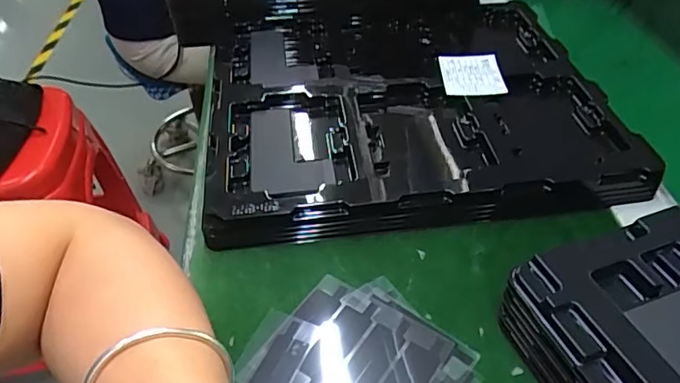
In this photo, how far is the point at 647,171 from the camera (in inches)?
14.24

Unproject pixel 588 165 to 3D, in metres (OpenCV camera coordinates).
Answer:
(0.176, -0.018, 0.369)

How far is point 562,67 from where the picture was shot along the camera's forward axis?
0.459 meters

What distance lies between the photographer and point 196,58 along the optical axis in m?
1.021

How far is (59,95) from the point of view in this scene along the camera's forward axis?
1.013 m

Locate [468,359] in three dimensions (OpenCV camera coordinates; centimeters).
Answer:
(7.2, 9.4, 29.5)

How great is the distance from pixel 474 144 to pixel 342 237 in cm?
12.8

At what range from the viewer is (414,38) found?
54.3 cm

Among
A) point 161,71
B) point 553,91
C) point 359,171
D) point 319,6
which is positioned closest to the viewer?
point 359,171

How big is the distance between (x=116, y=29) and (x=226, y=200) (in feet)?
2.715

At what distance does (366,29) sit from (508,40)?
0.147 meters

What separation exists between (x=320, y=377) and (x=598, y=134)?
0.923ft

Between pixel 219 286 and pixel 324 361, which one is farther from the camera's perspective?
pixel 219 286

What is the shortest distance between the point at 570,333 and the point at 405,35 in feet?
1.191

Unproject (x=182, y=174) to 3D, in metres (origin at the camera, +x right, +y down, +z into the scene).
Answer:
(-0.423, -0.046, 1.457)

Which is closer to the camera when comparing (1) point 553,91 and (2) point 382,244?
(2) point 382,244

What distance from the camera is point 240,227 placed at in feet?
1.143

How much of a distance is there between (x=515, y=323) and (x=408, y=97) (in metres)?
0.232

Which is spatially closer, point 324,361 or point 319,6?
point 324,361

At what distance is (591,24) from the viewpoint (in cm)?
67.2

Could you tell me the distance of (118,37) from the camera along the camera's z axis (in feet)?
3.485

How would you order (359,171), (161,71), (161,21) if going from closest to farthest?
(359,171) < (161,21) < (161,71)

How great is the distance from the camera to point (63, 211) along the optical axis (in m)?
0.295
